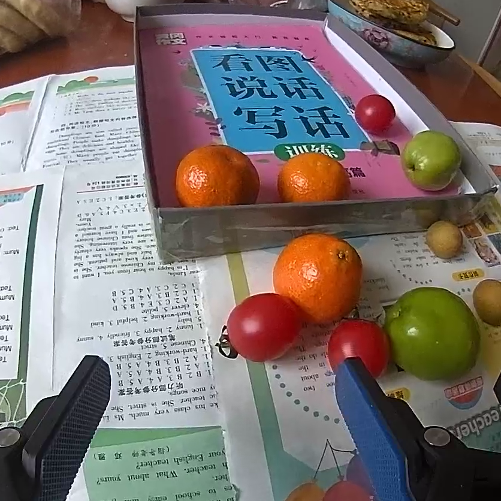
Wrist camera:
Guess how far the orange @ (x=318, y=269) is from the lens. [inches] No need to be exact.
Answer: 6 in
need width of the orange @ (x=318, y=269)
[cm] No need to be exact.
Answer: 4 cm
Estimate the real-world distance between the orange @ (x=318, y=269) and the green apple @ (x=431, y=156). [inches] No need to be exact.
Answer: 5 in
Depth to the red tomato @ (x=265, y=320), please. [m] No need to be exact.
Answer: 0.15 m
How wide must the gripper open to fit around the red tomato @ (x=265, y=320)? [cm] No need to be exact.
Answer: 3 cm
